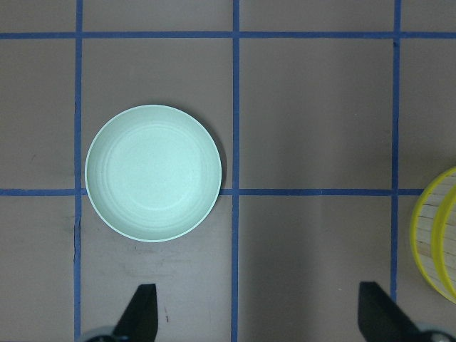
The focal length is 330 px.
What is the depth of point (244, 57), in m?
0.508
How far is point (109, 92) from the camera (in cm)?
51.0
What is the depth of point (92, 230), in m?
0.510
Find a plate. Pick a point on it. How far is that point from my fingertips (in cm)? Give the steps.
Where the fingertips would meet: pixel (255, 290), depth ≈ 16.0 cm
Plate: pixel (154, 165), depth ≈ 50.6 cm
Ahead = object depth − fingertip depth = 50.6 − 16.0 = 34.6 cm
Right of the fingertips ≈ -13.0 cm
Down from the fingertips ≈ -6.6 cm
Straight-line distance = √(ahead² + right² + down²) = √(34.6² + (-13.0)² + (-6.6)²) = 37.5 cm
